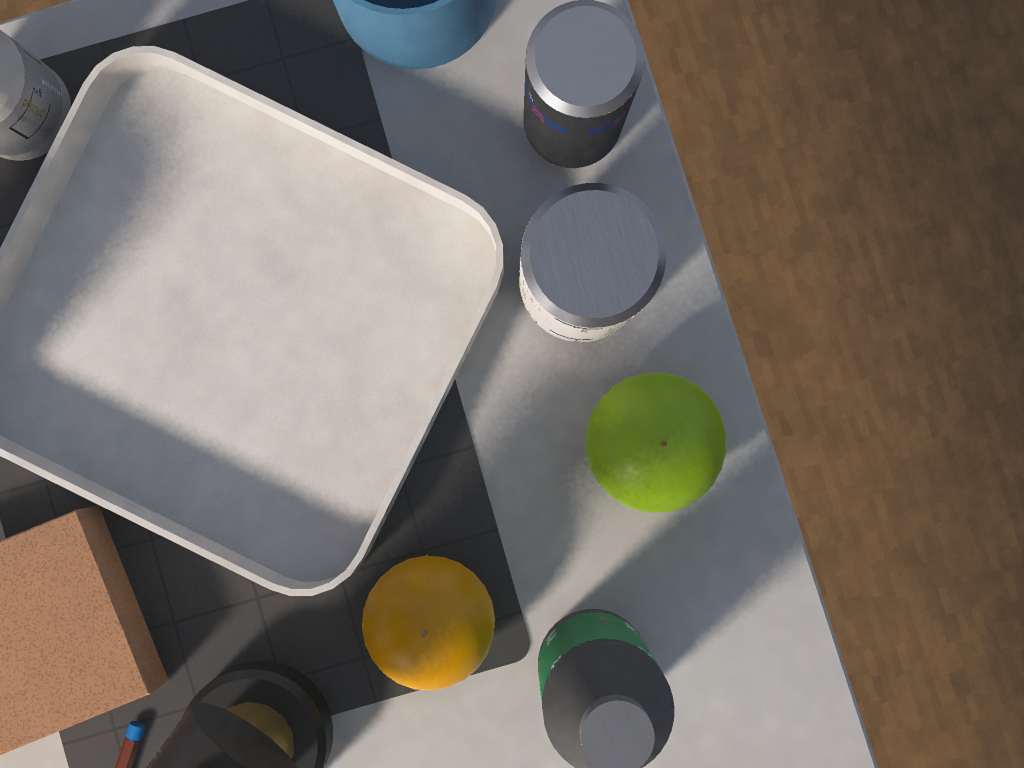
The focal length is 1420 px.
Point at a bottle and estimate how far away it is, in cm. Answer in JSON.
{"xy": [603, 692], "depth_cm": 60.1}
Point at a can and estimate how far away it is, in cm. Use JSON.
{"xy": [590, 261], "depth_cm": 63.9}
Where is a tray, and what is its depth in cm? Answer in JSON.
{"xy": [233, 319], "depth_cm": 75.6}
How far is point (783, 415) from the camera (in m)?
1.64
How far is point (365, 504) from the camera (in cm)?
75.4
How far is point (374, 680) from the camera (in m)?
0.75
